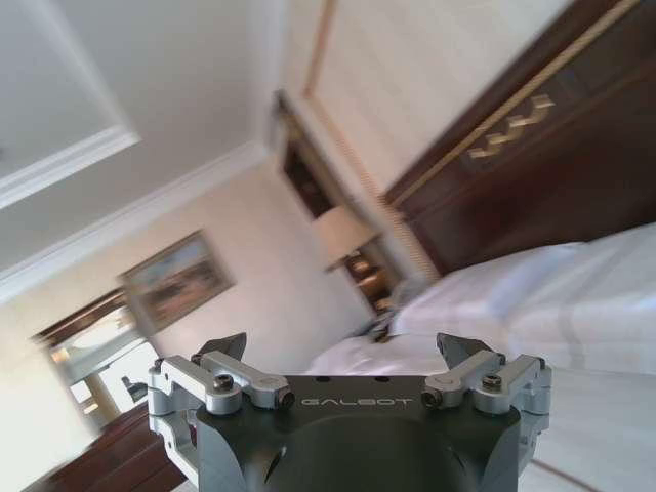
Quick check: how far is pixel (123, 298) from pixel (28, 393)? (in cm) 102 cm
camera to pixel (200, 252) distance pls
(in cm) 371 cm
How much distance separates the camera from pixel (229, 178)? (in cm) 393 cm
